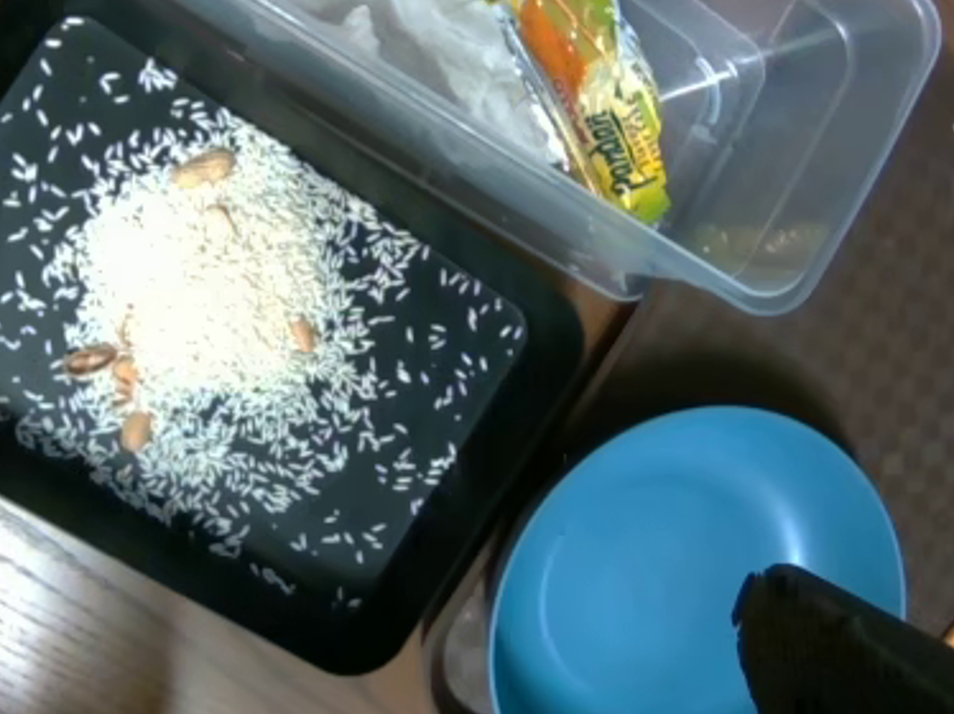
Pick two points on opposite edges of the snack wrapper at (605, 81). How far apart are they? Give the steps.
Real size ≈ 4.8 cm
Opposite edges: (544, 104), (649, 66)
Apparent size = √((649 - 544)² + (104 - 66)²) = 112 px
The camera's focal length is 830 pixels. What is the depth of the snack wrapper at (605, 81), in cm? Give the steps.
Depth = focal length · real size / apparent size = 830 · 4.8 / 112 = 35.6 cm
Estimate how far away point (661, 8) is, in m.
0.378
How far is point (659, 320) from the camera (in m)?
0.398
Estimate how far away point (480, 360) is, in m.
0.382
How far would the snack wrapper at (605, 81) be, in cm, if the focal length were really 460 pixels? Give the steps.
Depth = focal length · real size / apparent size = 460 · 4.8 / 112 = 19.7 cm
